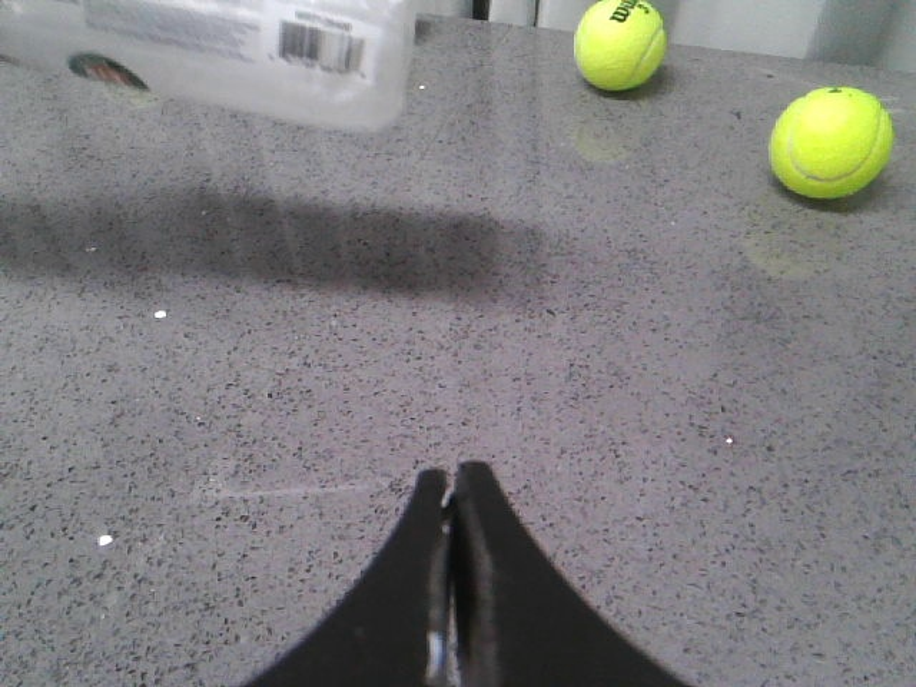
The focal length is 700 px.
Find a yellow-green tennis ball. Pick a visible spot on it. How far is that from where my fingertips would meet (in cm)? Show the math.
Where the fingertips would meet: pixel (471, 520), depth ≈ 11.7 cm
Yellow-green tennis ball: pixel (832, 142), depth ≈ 40.9 cm
Forward = object depth − fingertip depth = 40.9 − 11.7 = 29.2 cm
Right of the fingertips ≈ 21.5 cm
Down from the fingertips ≈ -13.8 cm
Straight-line distance = √(forward² + right² + down²) = √(29.2² + 21.5² + (-13.8)²) = 38.8 cm
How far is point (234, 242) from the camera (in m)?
0.427
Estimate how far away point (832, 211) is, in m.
0.442
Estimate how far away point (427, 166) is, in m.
0.483
